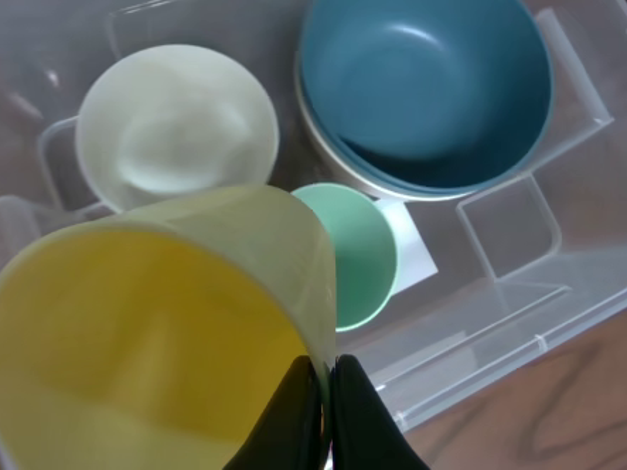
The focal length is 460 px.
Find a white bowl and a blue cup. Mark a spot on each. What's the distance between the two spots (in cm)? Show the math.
White bowl: pixel (179, 121), depth ~ 32.5 cm
Blue cup: pixel (428, 65), depth ~ 35.8 cm
Difference in the image plane ~ 19.1 cm
Depth difference = 35.8 - 32.5 = 3.3 cm
Distance = sqrt(difference in the image plane**2 + depth difference**2) = sqrt(19.1**2 + 3.3**2) = 19.4 cm
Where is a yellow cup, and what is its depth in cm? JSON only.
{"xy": [157, 309], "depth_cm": 15.0}
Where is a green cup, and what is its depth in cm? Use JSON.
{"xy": [355, 222], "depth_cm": 27.2}
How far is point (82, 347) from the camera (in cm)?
12.4
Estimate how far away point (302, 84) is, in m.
0.282
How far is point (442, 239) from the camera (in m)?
0.367
